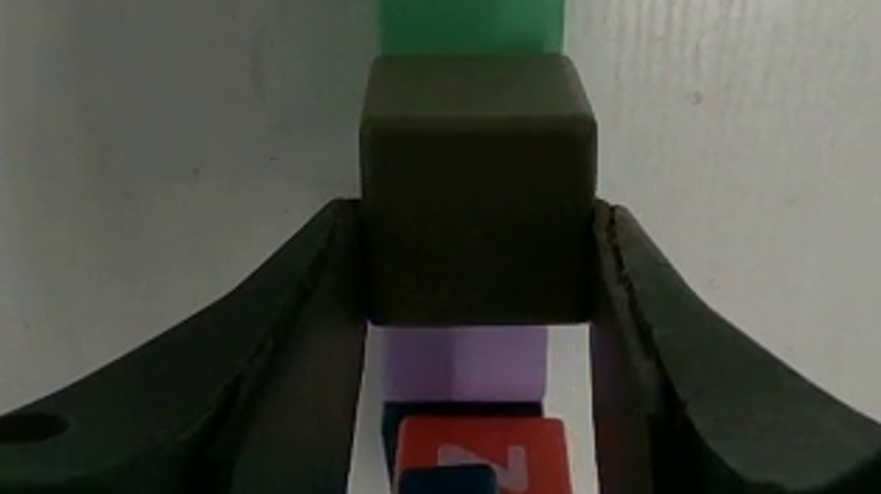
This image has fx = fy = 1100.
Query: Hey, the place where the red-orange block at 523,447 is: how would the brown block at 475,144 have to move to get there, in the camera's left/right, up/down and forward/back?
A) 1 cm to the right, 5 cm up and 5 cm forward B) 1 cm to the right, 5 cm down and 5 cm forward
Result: B)
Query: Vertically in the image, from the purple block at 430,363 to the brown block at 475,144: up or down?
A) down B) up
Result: B)
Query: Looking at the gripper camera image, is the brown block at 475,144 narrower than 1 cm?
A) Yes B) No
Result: B)
